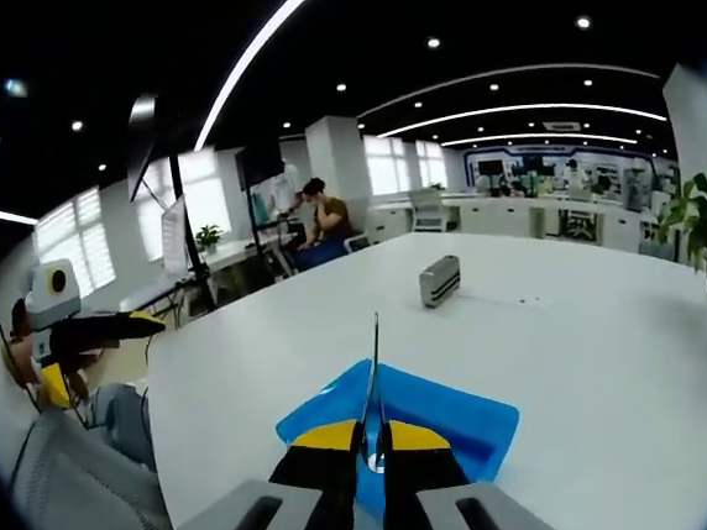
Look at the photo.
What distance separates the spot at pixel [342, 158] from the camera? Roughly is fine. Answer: Roughly 3.91 m
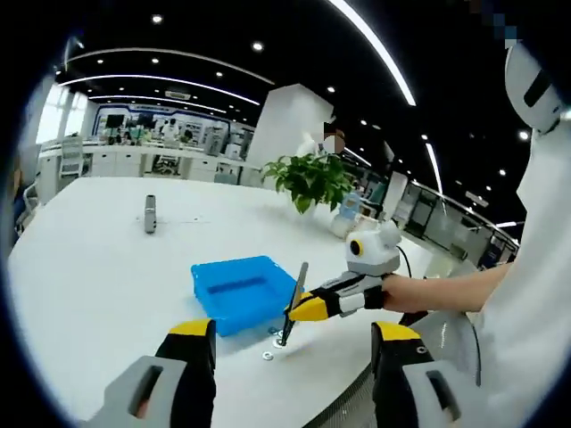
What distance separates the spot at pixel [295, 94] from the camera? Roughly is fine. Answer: Roughly 2.54 m
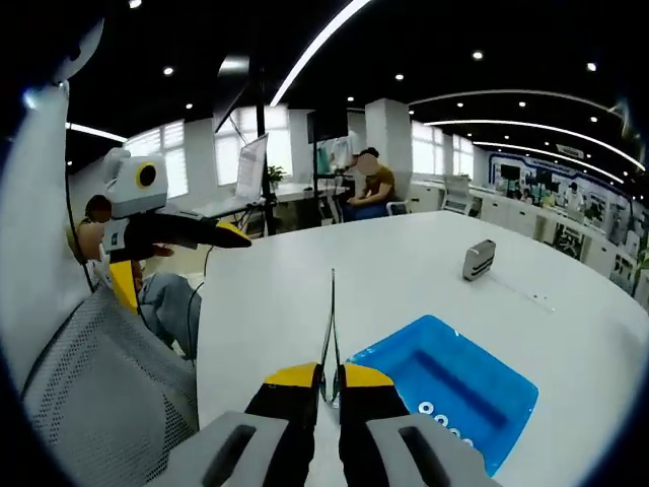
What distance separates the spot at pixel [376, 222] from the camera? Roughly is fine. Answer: Roughly 0.80 m
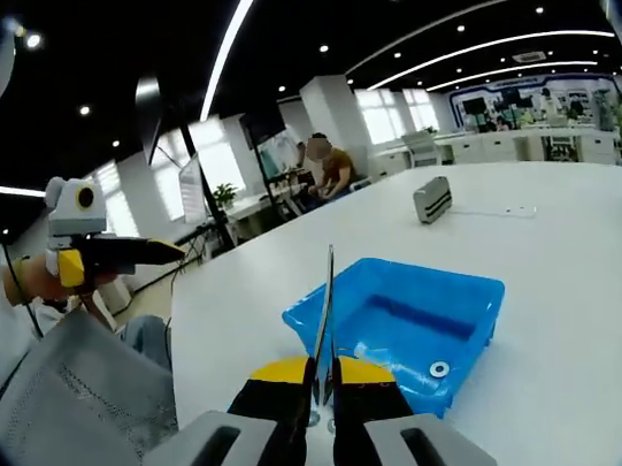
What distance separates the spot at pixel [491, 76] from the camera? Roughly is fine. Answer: Roughly 3.86 m
